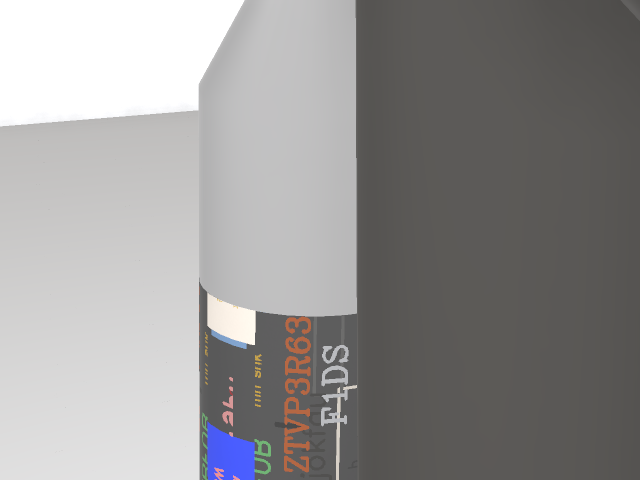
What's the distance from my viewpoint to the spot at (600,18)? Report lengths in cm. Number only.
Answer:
42.1
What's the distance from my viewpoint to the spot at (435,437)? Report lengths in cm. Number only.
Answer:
43.9
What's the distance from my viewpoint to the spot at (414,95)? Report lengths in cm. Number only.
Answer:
43.3
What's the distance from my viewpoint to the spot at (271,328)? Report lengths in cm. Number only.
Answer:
78.1
